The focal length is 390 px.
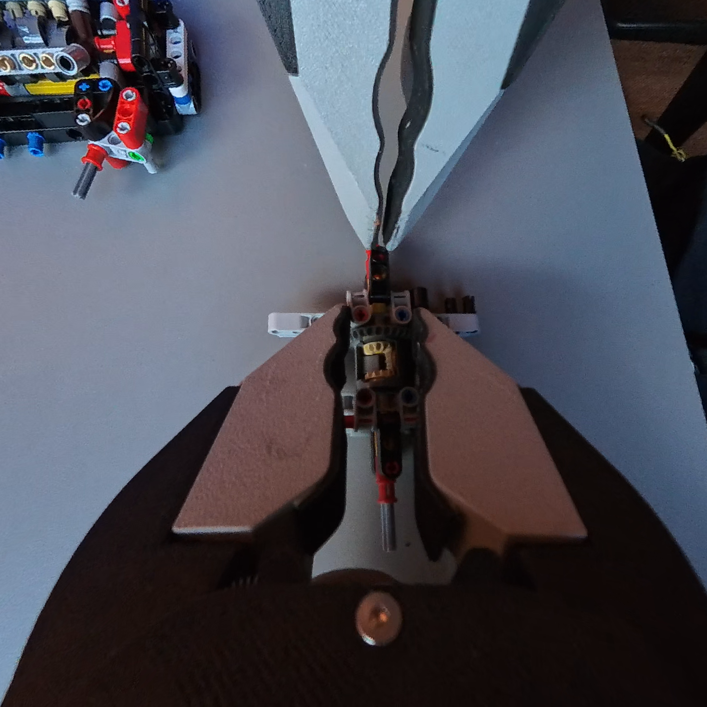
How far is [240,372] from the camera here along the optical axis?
168 millimetres

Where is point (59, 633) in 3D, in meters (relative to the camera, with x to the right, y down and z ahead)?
(-0.039, 0.037, 0.056)

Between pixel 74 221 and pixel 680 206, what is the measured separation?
366 millimetres

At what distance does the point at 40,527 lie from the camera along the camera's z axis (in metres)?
0.153

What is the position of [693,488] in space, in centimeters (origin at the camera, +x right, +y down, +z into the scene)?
(15.2, 6.0, 16.2)

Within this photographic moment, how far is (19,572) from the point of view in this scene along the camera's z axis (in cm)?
14.9

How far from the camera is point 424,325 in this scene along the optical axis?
11.7cm

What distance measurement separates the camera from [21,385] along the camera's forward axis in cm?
16.3

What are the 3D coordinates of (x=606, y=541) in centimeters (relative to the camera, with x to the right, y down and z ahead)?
(4.1, 3.0, 6.0)

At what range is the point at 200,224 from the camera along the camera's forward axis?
181mm

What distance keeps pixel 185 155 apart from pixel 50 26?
0.063 meters

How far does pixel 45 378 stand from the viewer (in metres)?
0.164

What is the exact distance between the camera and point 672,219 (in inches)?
10.11

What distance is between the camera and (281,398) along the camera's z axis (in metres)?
0.093

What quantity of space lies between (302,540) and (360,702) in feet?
0.101

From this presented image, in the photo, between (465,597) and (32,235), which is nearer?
(465,597)

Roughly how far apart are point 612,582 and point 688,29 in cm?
40.1

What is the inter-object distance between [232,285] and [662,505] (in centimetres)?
21.2
